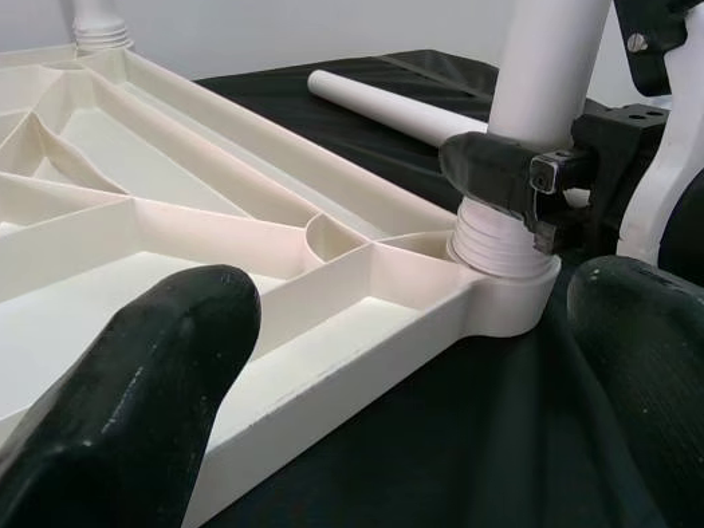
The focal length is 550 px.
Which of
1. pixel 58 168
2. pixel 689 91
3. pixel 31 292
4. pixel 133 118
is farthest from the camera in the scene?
pixel 133 118

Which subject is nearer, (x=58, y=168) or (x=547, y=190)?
(x=547, y=190)

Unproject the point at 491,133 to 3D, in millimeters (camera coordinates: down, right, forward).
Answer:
(-56, 59, 229)

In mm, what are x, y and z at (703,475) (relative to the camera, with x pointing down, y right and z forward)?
(26, 43, 66)

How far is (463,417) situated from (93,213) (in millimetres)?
169

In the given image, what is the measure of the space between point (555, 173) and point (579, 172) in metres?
0.01

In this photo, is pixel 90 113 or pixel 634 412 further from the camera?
pixel 90 113

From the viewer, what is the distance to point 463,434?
7.41 inches

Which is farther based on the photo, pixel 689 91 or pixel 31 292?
pixel 31 292

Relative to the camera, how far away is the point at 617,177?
0.568ft

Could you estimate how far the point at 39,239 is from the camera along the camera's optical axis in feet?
0.71

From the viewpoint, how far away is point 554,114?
207mm

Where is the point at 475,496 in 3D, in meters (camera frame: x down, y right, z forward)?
(0.072, 0.038, 0.169)

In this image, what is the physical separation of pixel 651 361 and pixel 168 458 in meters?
0.07

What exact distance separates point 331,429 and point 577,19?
0.17 metres

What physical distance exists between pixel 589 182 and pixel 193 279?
151 millimetres

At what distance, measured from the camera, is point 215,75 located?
2.042 ft

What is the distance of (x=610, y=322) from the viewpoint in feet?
0.28

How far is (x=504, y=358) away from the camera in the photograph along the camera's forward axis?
21.7 centimetres

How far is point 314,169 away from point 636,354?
0.25m

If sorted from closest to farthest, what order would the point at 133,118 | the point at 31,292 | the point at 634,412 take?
1. the point at 634,412
2. the point at 31,292
3. the point at 133,118

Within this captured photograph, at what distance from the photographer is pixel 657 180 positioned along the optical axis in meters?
0.16

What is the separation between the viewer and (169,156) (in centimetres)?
33.9
